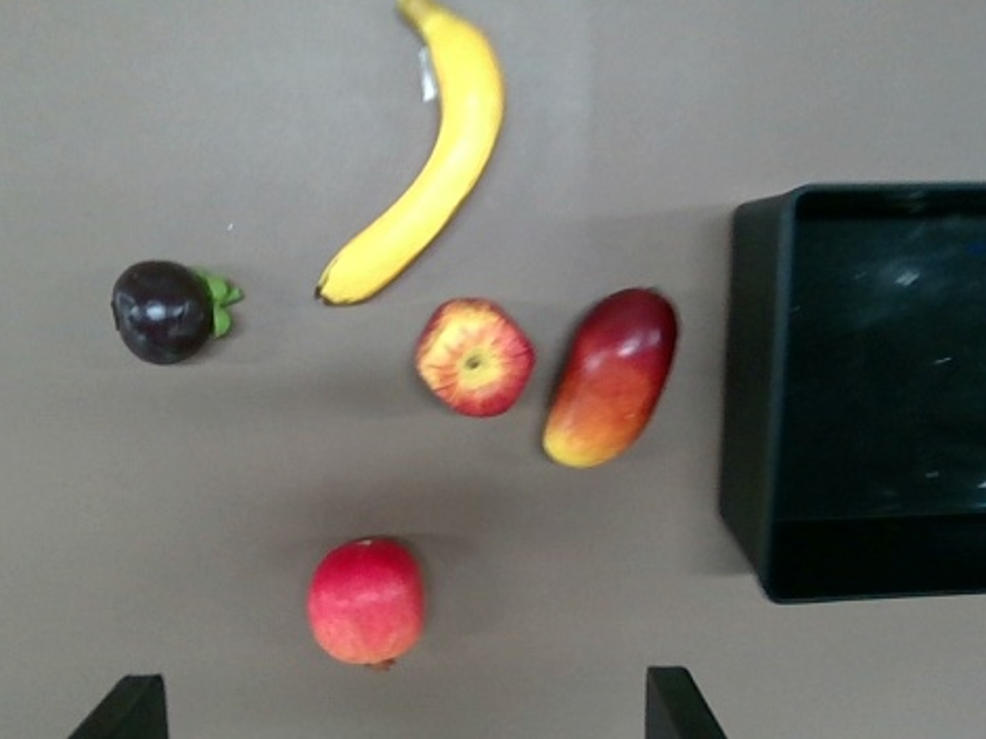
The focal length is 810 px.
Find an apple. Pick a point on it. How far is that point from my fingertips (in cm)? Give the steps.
Where the fingertips would meet: pixel (411, 688), depth ≈ 16.4 cm
Apple: pixel (472, 352), depth ≈ 47.2 cm
Ahead = object depth - fingertip depth = 47.2 - 16.4 = 30.8 cm
Right of the fingertips ≈ 1.6 cm
Down from the fingertips ≈ -7.9 cm
Distance = sqrt(ahead^2 + right^2 + down^2) = sqrt(30.8^2 + 1.6^2 + (-7.9)^2) = 31.8 cm
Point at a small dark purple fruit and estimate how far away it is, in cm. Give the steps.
Pixel: (170, 308)
Edges: (112, 296), (226, 333)
Apparent size = sqrt((226 - 112)^2 + (333 - 296)^2) = 120 px
True size ≈ 6.7 cm
Depth = focal length * true size / apparent size = 810 * 6.7 / 120 = 45.2 cm
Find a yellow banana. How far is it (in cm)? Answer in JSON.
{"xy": [384, 248], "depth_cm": 48.2}
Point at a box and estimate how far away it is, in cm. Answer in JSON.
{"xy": [924, 423], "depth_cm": 56.3}
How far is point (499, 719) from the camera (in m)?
0.594
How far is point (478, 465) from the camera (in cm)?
55.1
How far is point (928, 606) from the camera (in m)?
0.596
